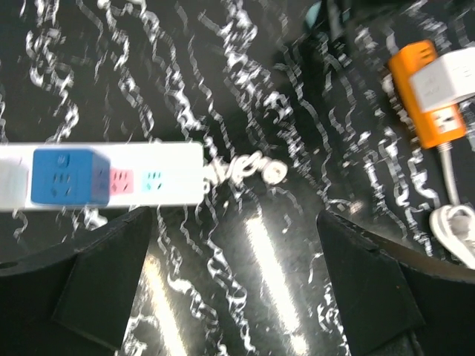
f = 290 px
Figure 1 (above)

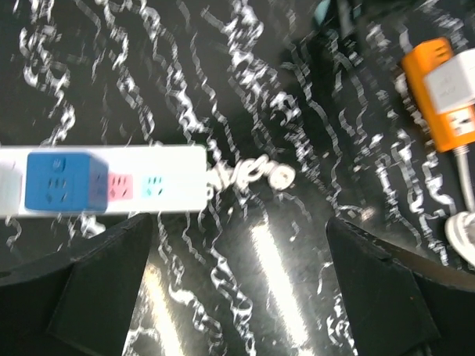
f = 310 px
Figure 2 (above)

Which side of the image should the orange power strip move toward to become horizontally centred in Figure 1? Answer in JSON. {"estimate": "left"}
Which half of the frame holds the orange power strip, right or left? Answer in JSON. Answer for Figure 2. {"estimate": "right"}
